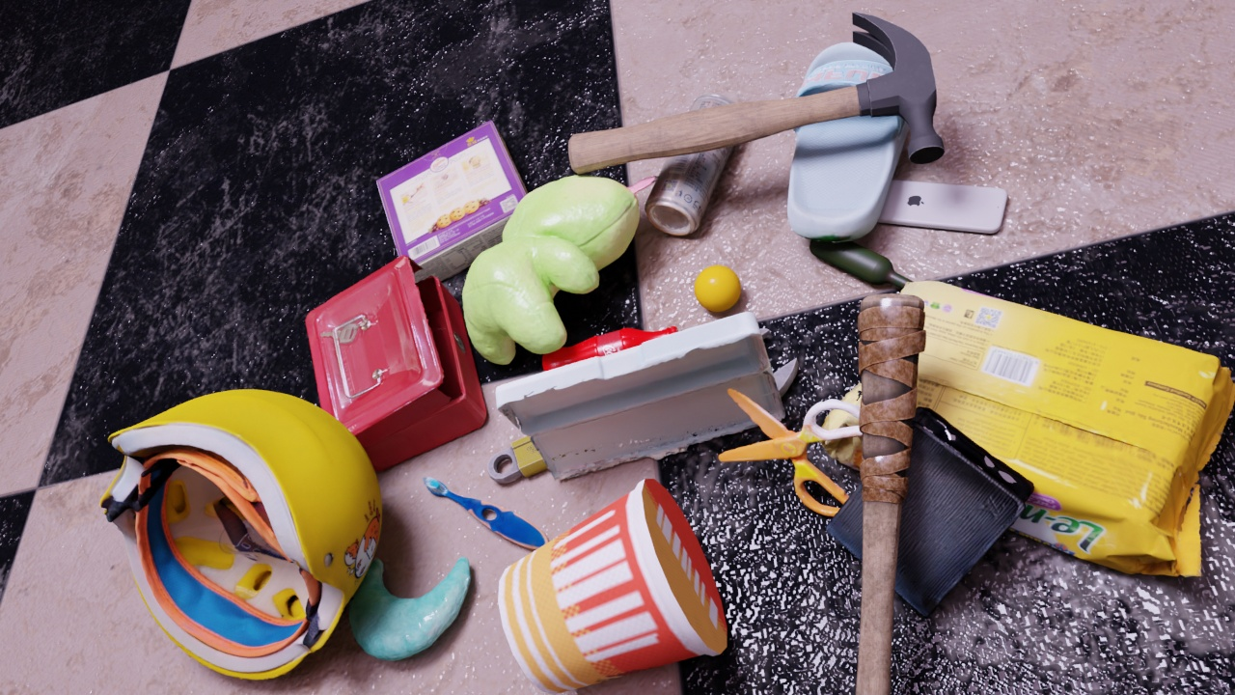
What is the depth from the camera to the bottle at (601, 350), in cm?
76.5
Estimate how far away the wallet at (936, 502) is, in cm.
58.4
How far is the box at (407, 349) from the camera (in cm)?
80.7
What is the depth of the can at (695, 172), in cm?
83.6
